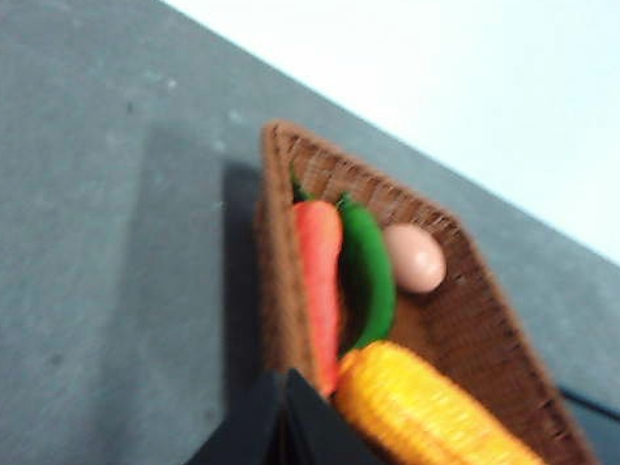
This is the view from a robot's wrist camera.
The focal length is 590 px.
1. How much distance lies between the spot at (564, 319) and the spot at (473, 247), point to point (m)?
approx. 0.262 metres
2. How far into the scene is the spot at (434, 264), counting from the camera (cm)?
approx. 44.1 centimetres
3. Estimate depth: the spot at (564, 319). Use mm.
approx. 667 millimetres
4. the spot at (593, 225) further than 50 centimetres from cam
yep
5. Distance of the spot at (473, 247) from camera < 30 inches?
yep
